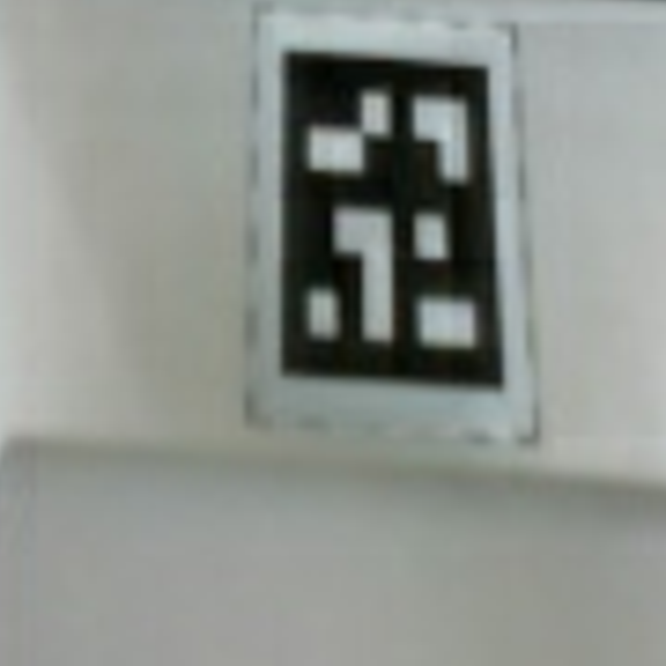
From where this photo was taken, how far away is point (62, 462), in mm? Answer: It's about 65 mm away.
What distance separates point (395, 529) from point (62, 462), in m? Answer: Roughly 0.019 m in a straight line.
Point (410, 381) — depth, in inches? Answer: About 4.3 in.
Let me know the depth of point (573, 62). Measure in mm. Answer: Its depth is about 118 mm.
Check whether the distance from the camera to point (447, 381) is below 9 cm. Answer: Nope.
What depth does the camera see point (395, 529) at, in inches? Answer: 2.6 in from the camera.
